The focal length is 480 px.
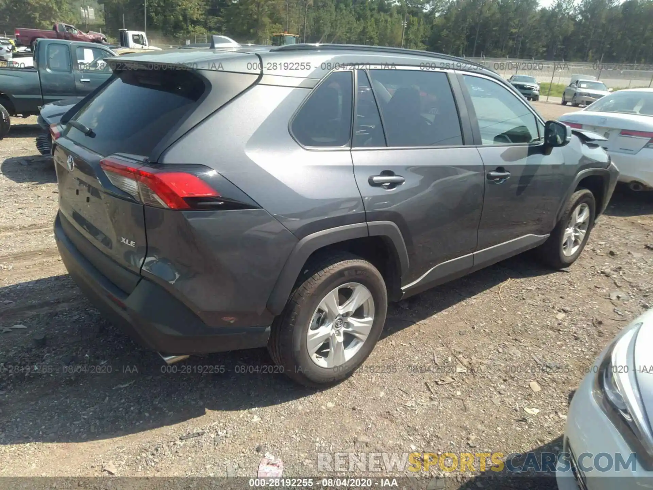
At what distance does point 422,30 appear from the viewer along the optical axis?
70.7m

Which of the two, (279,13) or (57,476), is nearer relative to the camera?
(57,476)

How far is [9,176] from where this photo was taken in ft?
21.9

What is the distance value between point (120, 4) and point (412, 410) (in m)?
74.3

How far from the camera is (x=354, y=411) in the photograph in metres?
2.77

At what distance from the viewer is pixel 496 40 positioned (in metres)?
77.8

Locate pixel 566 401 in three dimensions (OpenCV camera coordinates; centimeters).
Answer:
(148, 96, 296)

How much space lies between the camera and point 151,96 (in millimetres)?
2520

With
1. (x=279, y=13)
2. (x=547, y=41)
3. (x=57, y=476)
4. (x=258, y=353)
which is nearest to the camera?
(x=57, y=476)

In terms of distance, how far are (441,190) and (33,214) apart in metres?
4.56

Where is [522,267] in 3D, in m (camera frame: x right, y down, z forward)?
(1.95, 0.23, 4.79)

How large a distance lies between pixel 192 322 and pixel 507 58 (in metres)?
79.5

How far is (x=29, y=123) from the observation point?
10.7 metres

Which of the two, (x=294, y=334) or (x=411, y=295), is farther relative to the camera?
(x=411, y=295)

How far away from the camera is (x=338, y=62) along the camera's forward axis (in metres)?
2.73

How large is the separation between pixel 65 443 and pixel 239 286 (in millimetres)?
1217

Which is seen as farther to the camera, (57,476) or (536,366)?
(536,366)

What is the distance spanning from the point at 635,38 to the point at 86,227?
9779 cm

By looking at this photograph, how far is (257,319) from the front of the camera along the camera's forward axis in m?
2.47

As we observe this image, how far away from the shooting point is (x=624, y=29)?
79.2 m

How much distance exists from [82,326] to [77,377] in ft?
1.82

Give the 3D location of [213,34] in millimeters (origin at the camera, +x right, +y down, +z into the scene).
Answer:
(-812, -1507, 3459)

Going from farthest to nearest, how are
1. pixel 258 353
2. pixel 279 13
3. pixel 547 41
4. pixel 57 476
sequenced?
pixel 547 41 → pixel 279 13 → pixel 258 353 → pixel 57 476
